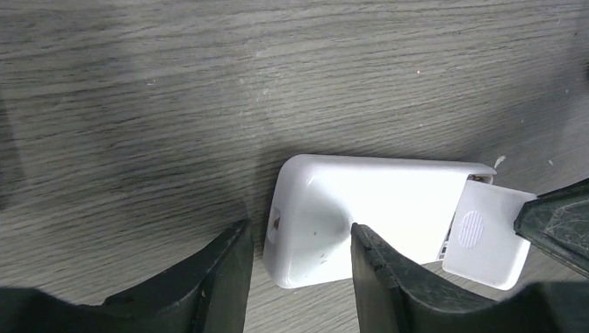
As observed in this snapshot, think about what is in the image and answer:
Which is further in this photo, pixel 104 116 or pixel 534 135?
pixel 534 135

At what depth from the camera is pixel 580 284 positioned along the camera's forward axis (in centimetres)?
3.4

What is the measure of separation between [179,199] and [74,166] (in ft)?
0.112

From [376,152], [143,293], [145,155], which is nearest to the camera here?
[143,293]

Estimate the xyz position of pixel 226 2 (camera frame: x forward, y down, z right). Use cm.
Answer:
(12.1, -5.1, -2.1)

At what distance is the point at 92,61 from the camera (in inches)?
4.26

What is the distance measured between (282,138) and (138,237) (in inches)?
2.46

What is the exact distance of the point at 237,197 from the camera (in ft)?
0.476

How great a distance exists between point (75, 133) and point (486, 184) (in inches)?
6.91

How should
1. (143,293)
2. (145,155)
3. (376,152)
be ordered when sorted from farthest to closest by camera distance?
(376,152) > (145,155) > (143,293)

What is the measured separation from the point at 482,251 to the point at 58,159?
0.184 meters

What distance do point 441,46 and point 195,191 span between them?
125 mm

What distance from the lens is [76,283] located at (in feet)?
0.413

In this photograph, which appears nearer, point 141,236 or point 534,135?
point 141,236

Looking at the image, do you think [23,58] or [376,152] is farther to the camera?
[376,152]

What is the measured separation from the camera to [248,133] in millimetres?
139

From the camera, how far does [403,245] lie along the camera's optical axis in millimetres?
177

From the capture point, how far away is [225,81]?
128 millimetres

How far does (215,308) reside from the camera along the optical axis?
8.6 centimetres

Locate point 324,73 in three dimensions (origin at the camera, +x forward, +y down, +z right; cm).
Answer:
(14.6, -3.5, 1.1)

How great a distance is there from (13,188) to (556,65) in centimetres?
27.0

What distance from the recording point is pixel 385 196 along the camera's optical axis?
0.525ft

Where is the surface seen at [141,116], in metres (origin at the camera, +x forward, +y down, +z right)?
(0.119, -0.015, -0.047)
